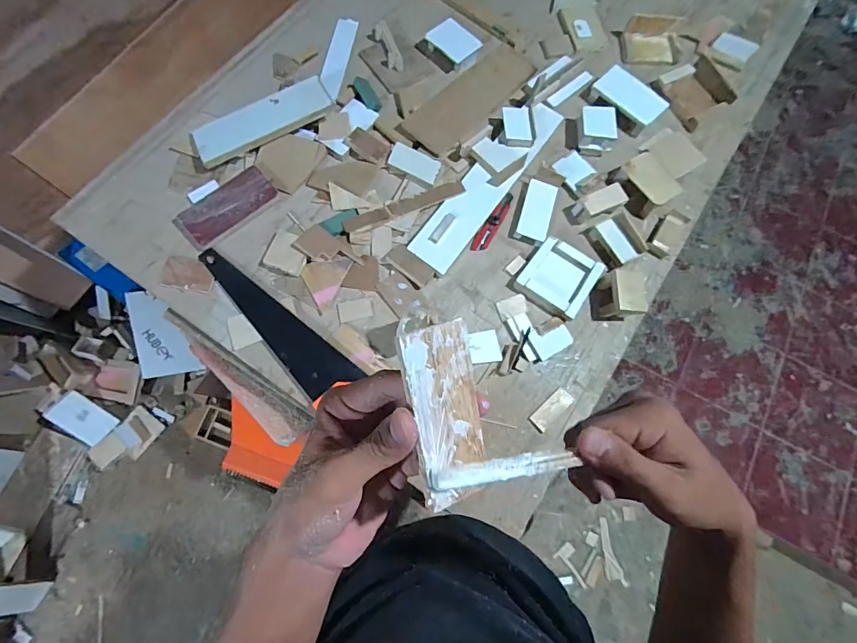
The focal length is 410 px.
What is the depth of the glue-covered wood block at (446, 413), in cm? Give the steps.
Edges: (425, 316), (458, 501)
Physical size parallel to the image plane ≈ 9.7 cm
Size in the image = sqrt((458 - 425)^2 + (501 - 316)^2) = 188 px
Depth = focal length * physical size / size in the image = 410 * 9.7 / 188 = 21.2 cm
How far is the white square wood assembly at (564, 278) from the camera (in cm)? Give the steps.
Edges: (529, 258), (588, 296)
Physical size parallel to the image plane ≈ 14.6 cm
Size in the image = sqrt((588 - 529)^2 + (296 - 258)^2) = 70 px
Depth = focal length * physical size / size in the image = 410 * 14.6 / 70 = 85.5 cm
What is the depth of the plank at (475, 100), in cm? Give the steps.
Edges: (418, 142), (525, 58)
Physical size parallel to the image plane ≈ 32.4 cm
Size in the image = sqrt((525 - 418)^2 + (142 - 58)^2) = 136 px
Depth = focal length * physical size / size in the image = 410 * 32.4 / 136 = 97.7 cm
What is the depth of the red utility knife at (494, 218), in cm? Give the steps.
Edges: (511, 193), (474, 251)
Physical size parallel to the image plane ≈ 15.0 cm
Size in the image = sqrt((511 - 474)^2 + (251 - 193)^2) = 69 px
Depth = focal length * physical size / size in the image = 410 * 15.0 / 69 = 89.1 cm
